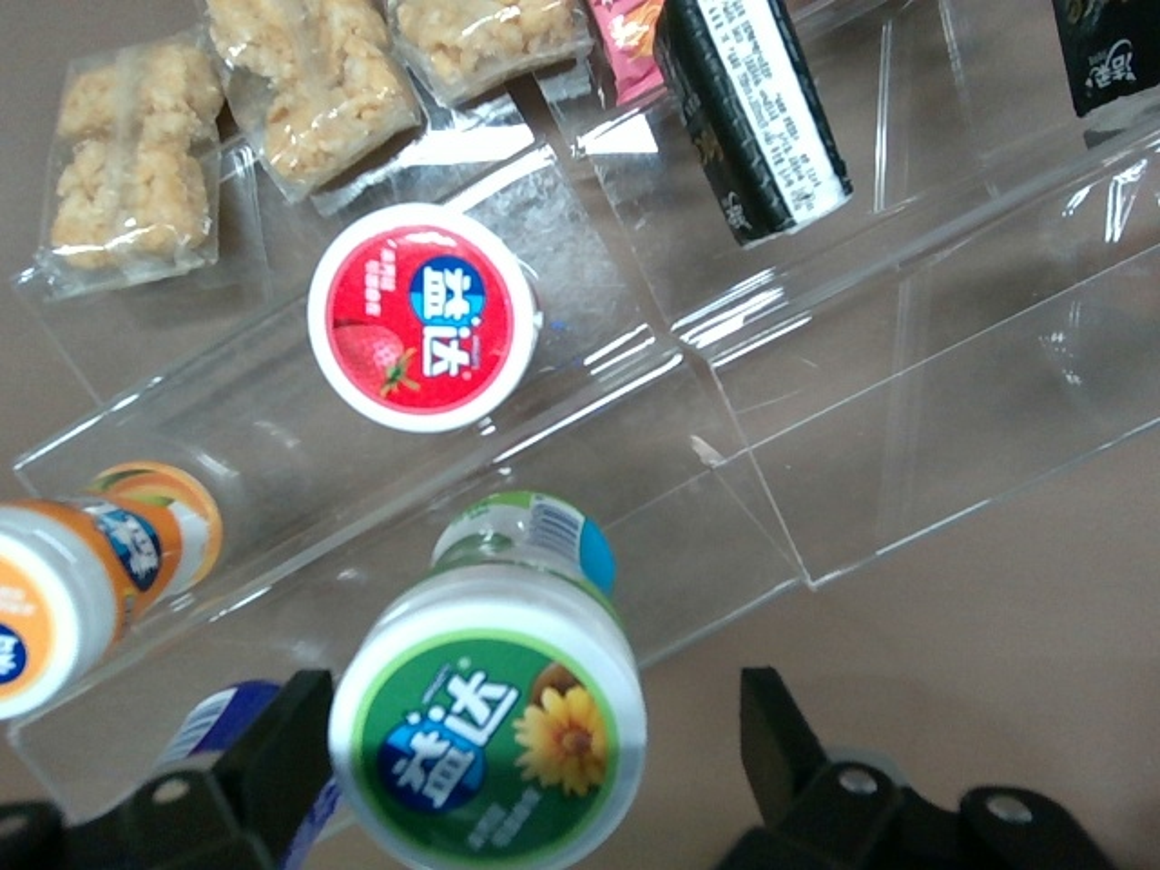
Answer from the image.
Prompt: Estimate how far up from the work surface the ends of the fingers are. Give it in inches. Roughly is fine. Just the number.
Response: 8

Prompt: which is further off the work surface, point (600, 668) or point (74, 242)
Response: point (600, 668)

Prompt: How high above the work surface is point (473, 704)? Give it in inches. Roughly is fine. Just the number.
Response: 9

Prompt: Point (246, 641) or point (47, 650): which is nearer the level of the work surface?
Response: point (246, 641)

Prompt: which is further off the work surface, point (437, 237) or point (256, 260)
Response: point (437, 237)

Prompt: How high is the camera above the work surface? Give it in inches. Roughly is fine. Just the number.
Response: 13

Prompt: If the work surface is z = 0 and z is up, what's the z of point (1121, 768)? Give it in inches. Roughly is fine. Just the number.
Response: 0

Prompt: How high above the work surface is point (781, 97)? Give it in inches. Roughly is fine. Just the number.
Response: 6

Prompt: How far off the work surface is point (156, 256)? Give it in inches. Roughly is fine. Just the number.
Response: 2

